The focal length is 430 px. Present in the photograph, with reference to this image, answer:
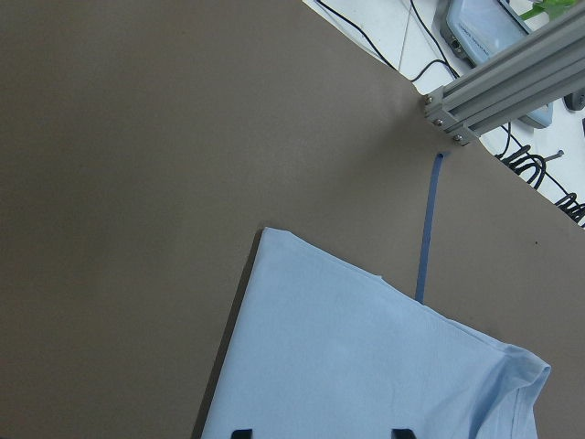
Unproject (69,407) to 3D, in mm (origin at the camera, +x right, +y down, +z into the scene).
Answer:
(-117, 97, 222)

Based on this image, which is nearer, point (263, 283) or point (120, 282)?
point (120, 282)

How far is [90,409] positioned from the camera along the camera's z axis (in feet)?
0.74

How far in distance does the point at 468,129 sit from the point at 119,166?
354 millimetres

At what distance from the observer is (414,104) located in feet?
1.49

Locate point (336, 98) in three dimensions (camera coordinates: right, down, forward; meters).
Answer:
(0.041, -0.114, 0.394)

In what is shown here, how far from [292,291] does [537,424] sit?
12.57 inches

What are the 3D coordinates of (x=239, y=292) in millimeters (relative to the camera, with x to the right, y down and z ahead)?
(-36, 48, 292)

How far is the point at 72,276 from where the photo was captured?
239mm

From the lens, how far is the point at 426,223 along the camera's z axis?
41.8 centimetres

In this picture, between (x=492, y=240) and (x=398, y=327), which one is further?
(x=492, y=240)

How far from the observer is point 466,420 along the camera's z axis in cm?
37.7

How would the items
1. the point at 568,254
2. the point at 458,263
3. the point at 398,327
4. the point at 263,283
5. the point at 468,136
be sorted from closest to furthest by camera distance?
the point at 263,283 < the point at 398,327 < the point at 458,263 < the point at 468,136 < the point at 568,254

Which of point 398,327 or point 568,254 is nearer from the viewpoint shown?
point 398,327

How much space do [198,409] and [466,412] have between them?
0.827 ft

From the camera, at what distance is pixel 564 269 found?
546mm

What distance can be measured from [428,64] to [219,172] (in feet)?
1.68

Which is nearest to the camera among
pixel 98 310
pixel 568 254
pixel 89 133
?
pixel 98 310

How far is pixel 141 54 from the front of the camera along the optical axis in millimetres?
297

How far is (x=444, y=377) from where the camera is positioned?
377mm

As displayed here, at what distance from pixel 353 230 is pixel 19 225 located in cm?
24.0

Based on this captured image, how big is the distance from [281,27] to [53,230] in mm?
257

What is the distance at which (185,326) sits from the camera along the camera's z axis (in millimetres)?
266
